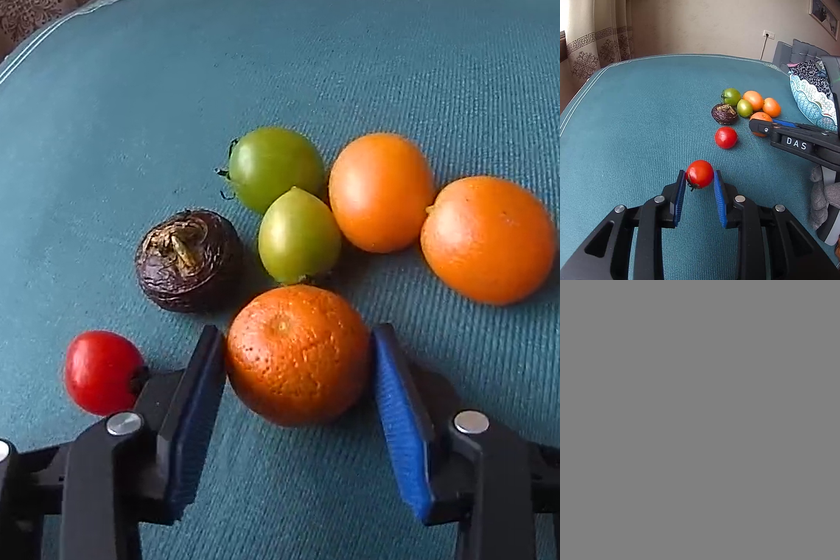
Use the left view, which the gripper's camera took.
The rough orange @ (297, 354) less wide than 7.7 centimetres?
yes
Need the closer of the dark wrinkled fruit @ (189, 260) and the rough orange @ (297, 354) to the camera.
rough orange
